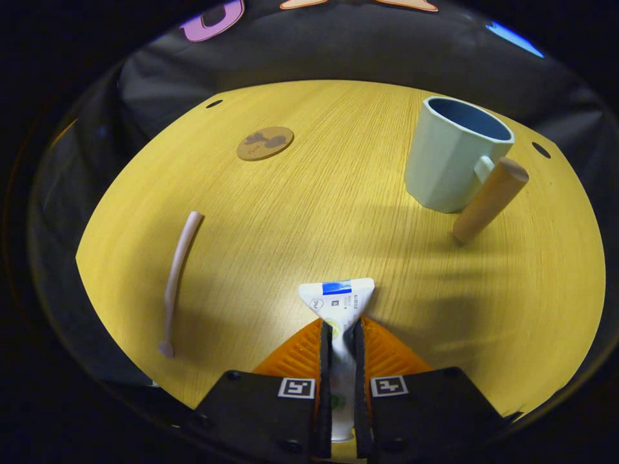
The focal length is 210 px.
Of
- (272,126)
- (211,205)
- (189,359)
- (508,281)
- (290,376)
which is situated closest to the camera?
(290,376)

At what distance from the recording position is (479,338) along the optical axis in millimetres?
108

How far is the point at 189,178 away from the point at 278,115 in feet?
0.655

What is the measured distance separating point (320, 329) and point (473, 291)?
0.445ft

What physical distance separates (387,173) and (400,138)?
0.292ft

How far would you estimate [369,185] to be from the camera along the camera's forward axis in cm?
20.6

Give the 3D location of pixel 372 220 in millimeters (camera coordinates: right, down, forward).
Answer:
(58, -12, 185)

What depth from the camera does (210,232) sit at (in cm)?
21.4

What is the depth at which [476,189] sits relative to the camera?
132 mm

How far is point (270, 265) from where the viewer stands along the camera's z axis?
0.182 meters

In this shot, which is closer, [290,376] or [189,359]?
[290,376]

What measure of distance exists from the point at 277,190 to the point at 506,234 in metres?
0.259

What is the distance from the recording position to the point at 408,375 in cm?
5.7

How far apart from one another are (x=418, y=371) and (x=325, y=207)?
173 millimetres

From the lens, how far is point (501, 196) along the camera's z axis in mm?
83

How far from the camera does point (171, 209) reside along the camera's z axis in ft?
0.823

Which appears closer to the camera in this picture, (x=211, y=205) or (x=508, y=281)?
(x=508, y=281)

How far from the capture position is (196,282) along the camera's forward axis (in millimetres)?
187

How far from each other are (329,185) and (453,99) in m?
0.170

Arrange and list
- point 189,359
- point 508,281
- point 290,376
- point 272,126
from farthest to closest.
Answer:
point 272,126
point 189,359
point 508,281
point 290,376

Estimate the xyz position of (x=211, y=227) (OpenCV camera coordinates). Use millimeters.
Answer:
(-112, -6, 217)

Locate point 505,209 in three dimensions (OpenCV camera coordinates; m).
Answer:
(0.221, -0.033, 0.157)

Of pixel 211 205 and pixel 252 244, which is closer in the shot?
pixel 252 244
